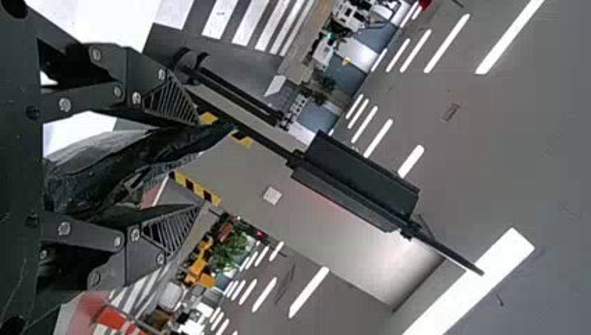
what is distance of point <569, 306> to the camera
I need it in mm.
approx. 1452 mm

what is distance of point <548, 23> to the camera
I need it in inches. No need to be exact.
approx. 114 in

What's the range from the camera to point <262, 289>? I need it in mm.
approx. 6642 mm

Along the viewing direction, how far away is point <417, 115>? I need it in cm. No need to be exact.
approx. 477 cm

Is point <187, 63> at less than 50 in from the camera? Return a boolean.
false

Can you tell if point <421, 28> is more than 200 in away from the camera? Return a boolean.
true

